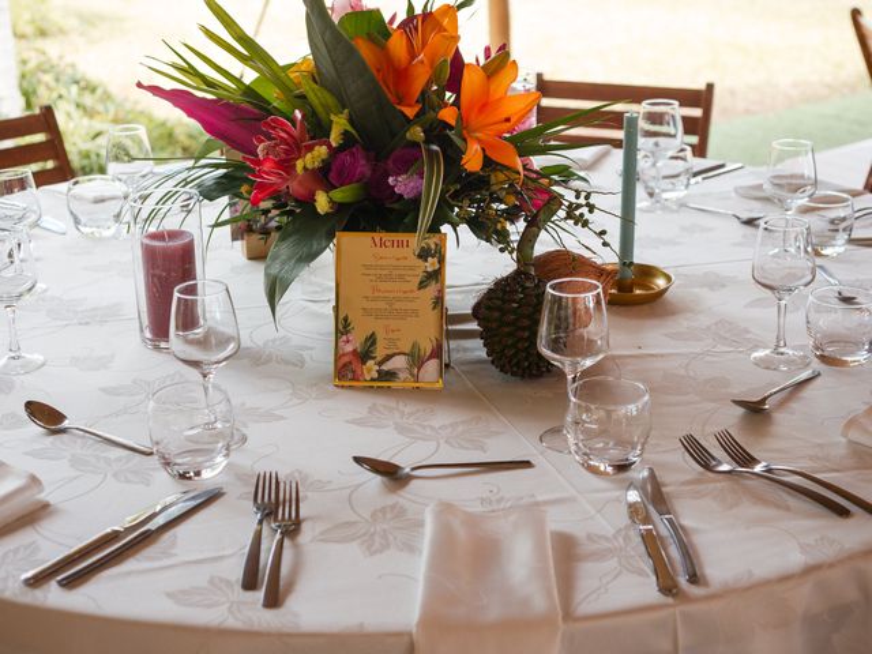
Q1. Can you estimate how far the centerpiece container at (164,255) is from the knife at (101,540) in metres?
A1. 0.49m

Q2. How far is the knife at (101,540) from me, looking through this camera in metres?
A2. 1.59m

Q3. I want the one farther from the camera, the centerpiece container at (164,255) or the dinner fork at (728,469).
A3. The centerpiece container

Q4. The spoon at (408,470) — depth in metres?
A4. 1.71m

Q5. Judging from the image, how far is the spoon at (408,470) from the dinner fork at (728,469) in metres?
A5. 0.32m

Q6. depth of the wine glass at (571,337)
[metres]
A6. 1.76m

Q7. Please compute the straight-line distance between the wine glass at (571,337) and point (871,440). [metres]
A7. 0.33m

